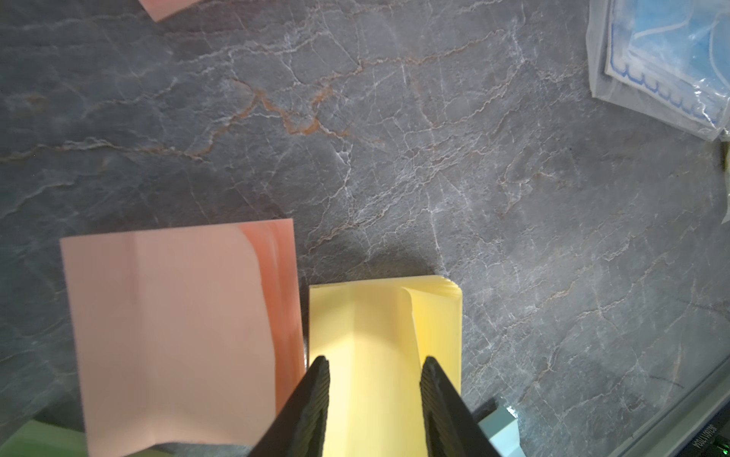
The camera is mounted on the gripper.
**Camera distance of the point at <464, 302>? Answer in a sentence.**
Looking through the camera, the point at <464, 302> is about 6.3 in away.

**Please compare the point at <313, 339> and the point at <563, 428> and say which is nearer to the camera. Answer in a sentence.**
Checking the point at <313, 339> against the point at <563, 428>, the one with less depth is the point at <313, 339>.

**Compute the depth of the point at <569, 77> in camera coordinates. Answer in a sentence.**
From where the picture was taken, the point at <569, 77> is about 7.4 in away.

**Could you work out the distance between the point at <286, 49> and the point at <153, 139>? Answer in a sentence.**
In the real scene, the point at <286, 49> and the point at <153, 139> are separated by 2.7 in, point to point.

